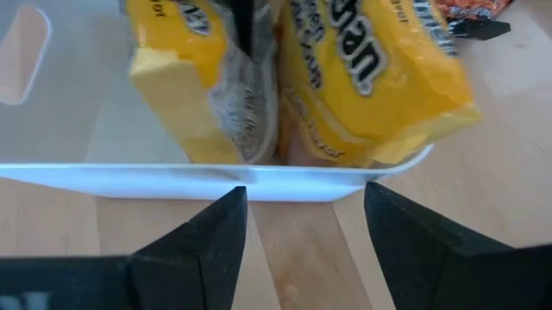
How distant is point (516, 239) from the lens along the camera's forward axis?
16.1cm

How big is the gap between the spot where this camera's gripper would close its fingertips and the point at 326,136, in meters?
0.028

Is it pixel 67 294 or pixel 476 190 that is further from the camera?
pixel 476 190

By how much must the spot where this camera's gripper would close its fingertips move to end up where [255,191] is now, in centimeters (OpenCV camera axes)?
(-2.1, 0.0, 3.3)

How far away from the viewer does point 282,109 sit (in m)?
0.137

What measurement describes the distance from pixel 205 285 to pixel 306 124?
0.254ft

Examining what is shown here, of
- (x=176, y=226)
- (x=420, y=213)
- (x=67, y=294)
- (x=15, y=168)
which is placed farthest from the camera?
(x=176, y=226)

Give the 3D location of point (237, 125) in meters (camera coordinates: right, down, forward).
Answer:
(-0.015, -0.012, 0.114)

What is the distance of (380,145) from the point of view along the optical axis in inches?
3.62

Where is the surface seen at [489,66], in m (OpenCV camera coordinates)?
(0.160, -0.066, 0.207)

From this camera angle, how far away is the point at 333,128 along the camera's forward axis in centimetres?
10.6

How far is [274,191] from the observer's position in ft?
0.463

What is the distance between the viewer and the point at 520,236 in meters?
0.162

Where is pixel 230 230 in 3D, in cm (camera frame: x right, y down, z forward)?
(-1.3, 2.2, 8.1)

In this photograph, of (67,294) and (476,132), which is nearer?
(67,294)

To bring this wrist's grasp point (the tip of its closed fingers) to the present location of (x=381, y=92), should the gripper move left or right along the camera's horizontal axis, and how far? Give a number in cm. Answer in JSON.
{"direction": "right", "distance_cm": 2.2}

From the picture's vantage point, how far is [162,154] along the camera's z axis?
0.184 metres

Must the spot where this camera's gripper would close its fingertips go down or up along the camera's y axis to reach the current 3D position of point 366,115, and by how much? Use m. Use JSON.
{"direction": "up", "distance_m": 0.031}

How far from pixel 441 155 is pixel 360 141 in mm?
115

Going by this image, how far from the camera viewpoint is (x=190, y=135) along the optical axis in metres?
0.109

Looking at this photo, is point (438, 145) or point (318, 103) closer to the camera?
point (318, 103)

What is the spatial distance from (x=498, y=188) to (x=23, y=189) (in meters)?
0.299

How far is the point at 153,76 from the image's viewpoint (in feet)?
0.266

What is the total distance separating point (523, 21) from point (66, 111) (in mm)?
356

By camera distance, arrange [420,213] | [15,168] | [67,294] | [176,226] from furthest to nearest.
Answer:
[176,226], [15,168], [420,213], [67,294]

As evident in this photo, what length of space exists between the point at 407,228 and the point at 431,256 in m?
0.011

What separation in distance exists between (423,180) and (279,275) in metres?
0.106
